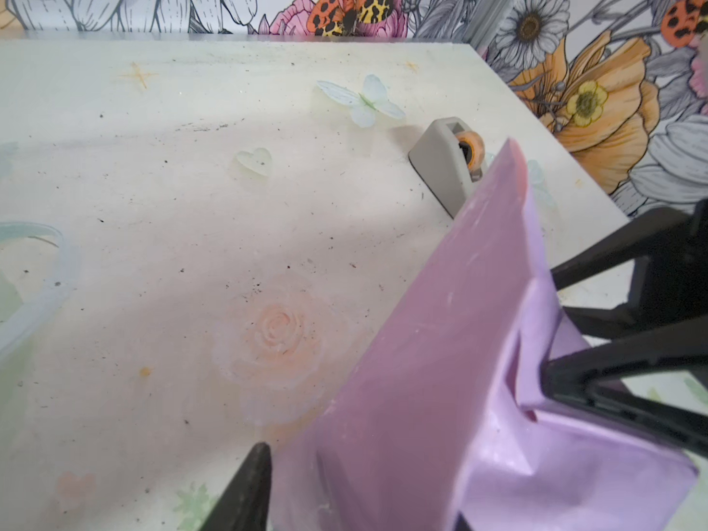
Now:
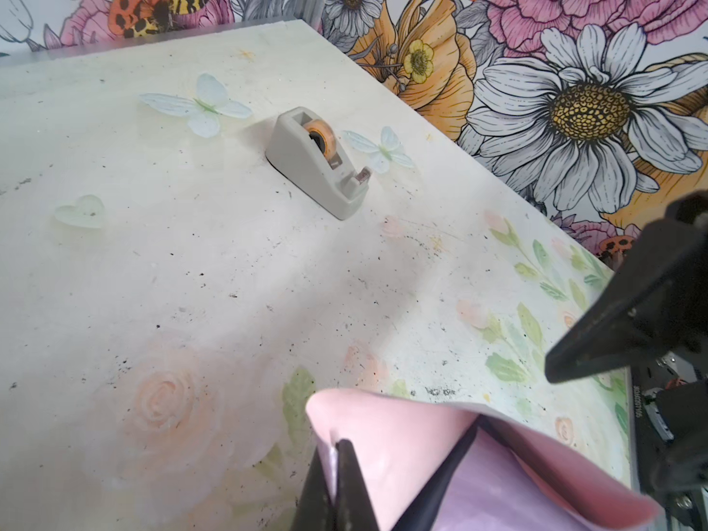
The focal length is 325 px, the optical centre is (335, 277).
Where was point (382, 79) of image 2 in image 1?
[538, 115]
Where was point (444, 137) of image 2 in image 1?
[596, 187]
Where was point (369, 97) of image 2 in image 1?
[521, 128]
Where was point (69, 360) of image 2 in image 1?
[221, 267]
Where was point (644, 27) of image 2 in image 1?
out of view
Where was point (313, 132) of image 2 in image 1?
[463, 142]
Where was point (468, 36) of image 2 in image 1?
[658, 85]
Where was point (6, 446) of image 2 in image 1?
[167, 311]
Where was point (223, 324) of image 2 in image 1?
[338, 286]
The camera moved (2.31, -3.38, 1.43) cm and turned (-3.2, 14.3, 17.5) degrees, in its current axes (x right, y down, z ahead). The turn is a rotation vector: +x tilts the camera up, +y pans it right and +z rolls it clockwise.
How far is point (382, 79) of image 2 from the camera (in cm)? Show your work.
Match in image 1: (538, 115)
Lens distortion: small, but non-square pixels can throw off triangulation
Depth ~ 65.3 cm
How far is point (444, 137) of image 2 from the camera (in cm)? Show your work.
Match in image 1: (596, 187)
Lens distortion: small, but non-square pixels can throw off triangulation
Depth ~ 56.6 cm
